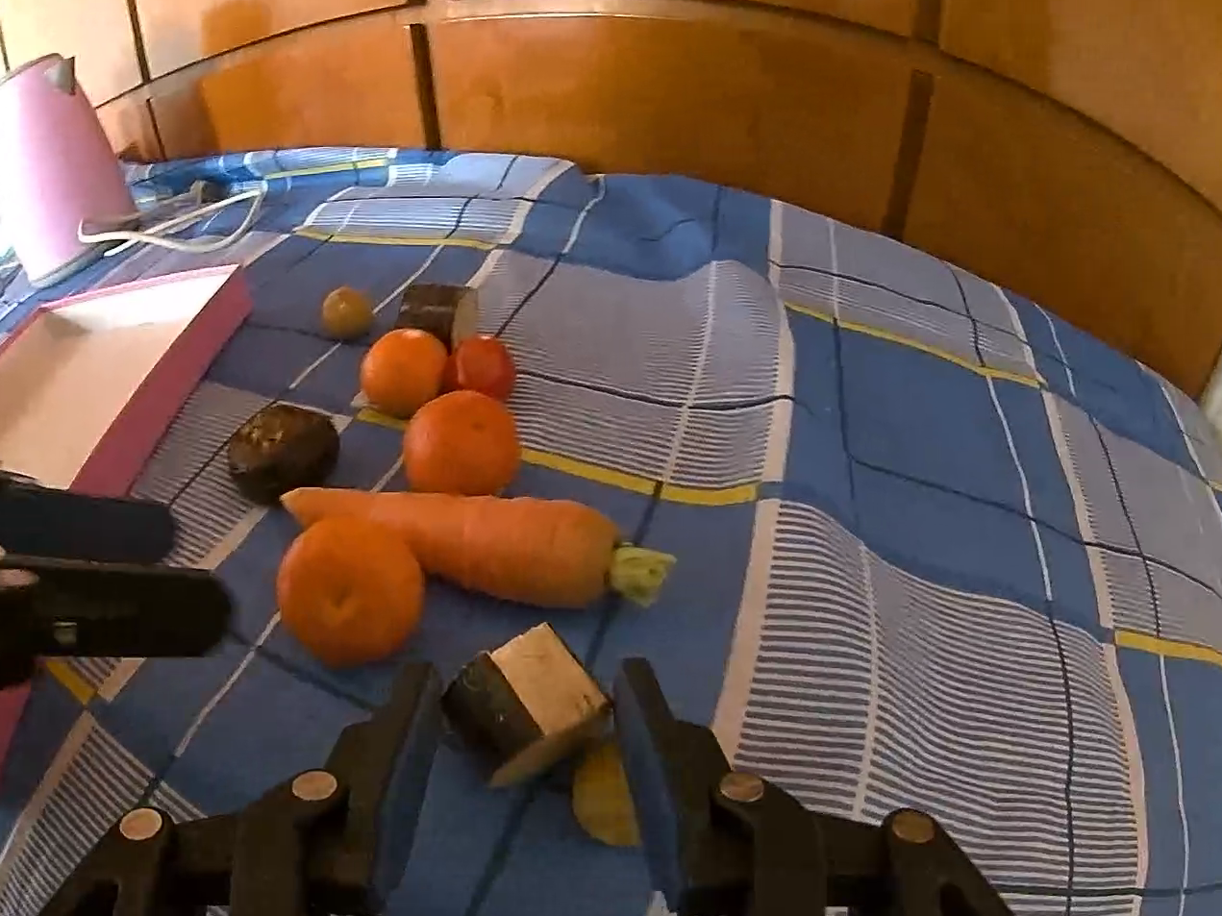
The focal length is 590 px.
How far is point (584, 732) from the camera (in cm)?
12.2
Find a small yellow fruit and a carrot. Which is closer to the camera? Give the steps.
Small yellow fruit: pixel (599, 788), depth ≈ 12.4 cm
Carrot: pixel (557, 555), depth ≈ 15.7 cm
Comparison: 12.4 < 15.7
Closer to the camera: small yellow fruit
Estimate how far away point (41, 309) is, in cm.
29.5
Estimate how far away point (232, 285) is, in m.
0.28
